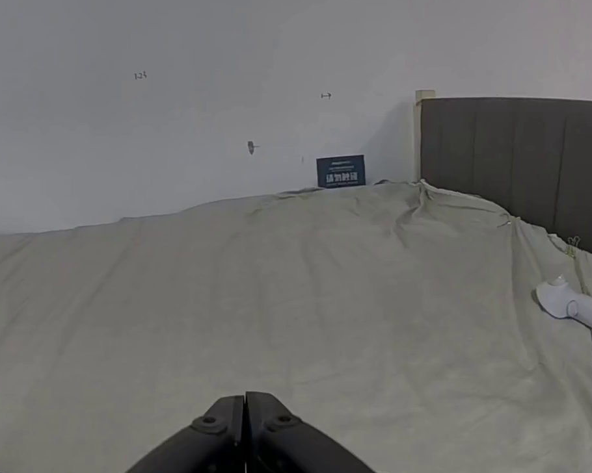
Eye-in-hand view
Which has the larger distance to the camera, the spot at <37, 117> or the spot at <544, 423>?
spot at <37, 117>

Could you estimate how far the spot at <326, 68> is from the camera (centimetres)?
117

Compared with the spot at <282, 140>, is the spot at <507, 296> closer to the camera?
yes

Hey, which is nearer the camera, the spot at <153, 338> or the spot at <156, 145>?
spot at <153, 338>

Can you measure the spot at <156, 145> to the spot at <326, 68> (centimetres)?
62

